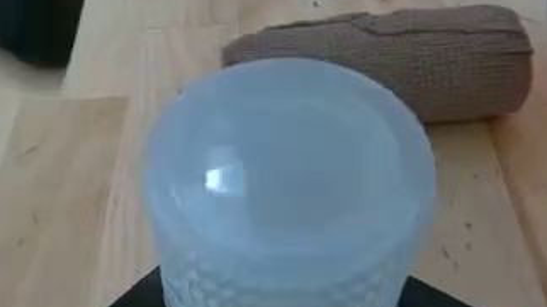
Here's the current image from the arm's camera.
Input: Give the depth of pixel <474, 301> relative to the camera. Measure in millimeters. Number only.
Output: 171
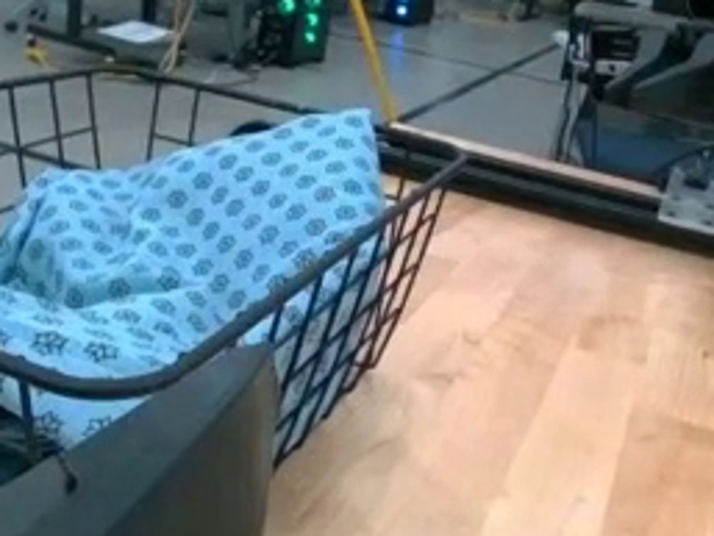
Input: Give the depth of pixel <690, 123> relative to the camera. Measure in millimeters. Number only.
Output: 551
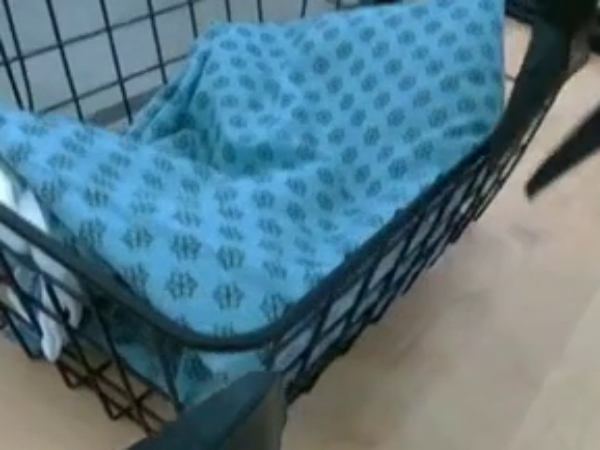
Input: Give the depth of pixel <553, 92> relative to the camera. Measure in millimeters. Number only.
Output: 250
